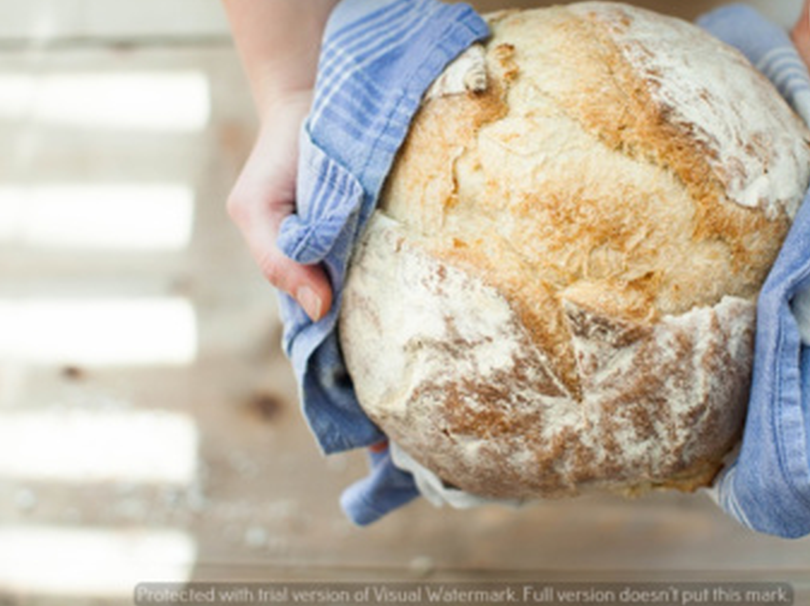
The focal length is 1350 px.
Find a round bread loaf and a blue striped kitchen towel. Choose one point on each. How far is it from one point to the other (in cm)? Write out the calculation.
Round bread loaf: pixel (575, 258), depth ≈ 60.9 cm
Blue striped kitchen towel: pixel (349, 188), depth ≈ 63.1 cm
Gap across the image ≈ 10.9 cm
Depth gap = 63.1 - 60.9 = 2.2 cm
Straight-line distance = √(gap across the image² + depth gap²) = √(10.9² + 2.2²) = 11.1 cm
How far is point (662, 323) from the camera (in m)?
0.609
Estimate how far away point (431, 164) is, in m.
0.630
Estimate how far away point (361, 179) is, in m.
0.637
